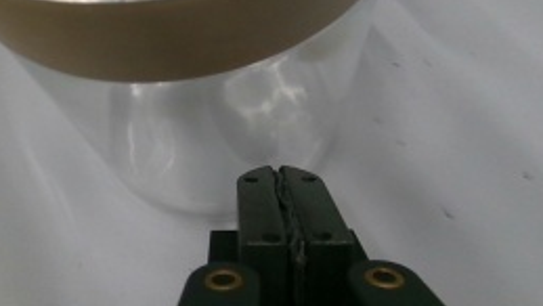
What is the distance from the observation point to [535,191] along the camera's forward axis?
14.0 cm

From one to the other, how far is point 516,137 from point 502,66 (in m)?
0.026

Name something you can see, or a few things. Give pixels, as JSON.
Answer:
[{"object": "beige hinged lid", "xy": [206, 34]}]

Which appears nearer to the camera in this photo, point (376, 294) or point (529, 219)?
point (376, 294)

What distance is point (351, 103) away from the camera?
0.152 meters

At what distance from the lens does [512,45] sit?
0.162m

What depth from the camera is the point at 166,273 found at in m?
0.129

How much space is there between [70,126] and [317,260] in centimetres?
10.8

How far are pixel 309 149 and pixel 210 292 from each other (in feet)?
0.277

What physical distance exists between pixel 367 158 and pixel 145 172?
0.069 metres

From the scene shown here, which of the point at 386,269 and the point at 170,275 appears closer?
the point at 386,269

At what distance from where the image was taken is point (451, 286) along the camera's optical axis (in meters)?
0.129

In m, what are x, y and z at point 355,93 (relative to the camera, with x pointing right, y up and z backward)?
(0.027, 0.020, -0.154)

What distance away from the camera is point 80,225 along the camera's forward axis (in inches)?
5.29

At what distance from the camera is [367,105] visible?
152 mm

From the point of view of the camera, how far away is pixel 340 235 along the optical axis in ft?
0.250

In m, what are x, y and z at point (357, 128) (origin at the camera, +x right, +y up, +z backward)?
(0.027, 0.008, -0.148)

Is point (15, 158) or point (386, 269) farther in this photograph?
point (15, 158)
